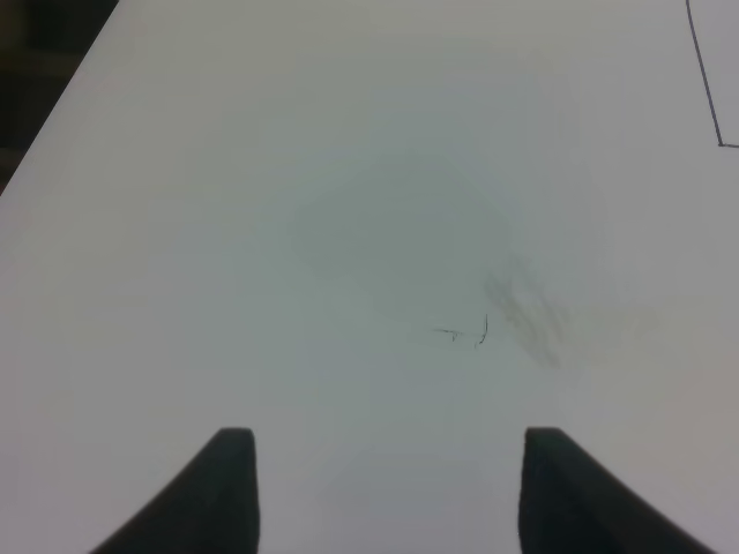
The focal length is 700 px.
<question>Give the depth of pixel (379, 24) relative to the camera. Answer in a sentence.</question>
<answer>It's about 53.3 cm away.</answer>
<question>Which sits further from the lens, pixel (126, 27) or pixel (418, 488)? Answer in a sentence.</question>
<answer>My answer is pixel (126, 27).</answer>
<question>Which is the far one, pixel (366, 177) or pixel (603, 52)? Answer in a sentence.</question>
<answer>My answer is pixel (603, 52).</answer>
<question>what is distance of pixel (688, 96) to the camera
Tell me briefly.</question>
<answer>Somewhere near 50.4 cm.</answer>
<question>Please estimate how far pixel (122, 37) lies from pixel (366, 177). Answer in a sentence.</question>
<answer>They're about 21.7 cm apart.</answer>
<question>Range to pixel (122, 37)? Tell me briefly.</question>
<answer>Roughly 51.3 cm.</answer>
